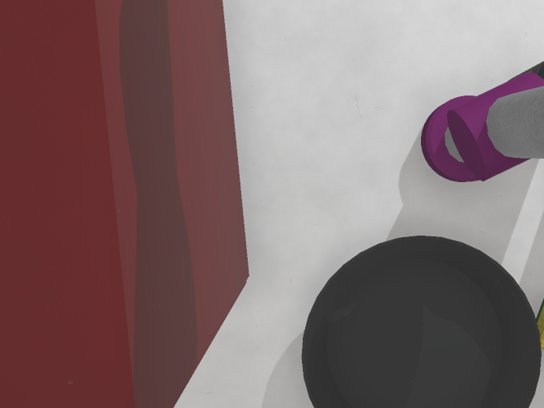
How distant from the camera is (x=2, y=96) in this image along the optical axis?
22.0 cm

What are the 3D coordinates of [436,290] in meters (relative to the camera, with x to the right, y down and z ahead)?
(0.175, 0.091, 0.688)

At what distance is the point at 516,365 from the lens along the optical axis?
0.667m

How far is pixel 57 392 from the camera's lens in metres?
0.221

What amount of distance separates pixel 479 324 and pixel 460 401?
0.280ft

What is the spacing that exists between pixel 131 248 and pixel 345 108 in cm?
49.0

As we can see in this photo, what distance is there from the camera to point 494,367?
68.7 cm

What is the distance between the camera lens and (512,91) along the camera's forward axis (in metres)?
0.518

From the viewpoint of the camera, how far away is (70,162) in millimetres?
220

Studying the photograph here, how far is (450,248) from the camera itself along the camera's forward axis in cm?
65.7

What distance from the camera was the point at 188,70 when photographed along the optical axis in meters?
0.408

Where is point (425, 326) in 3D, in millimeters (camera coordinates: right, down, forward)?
(163, 130, 689)

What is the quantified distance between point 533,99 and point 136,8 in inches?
10.71

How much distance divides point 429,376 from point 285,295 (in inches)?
6.92

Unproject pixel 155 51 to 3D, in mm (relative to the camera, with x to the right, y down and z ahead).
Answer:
(-55, -72, 312)

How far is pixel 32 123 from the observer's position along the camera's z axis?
22.0cm
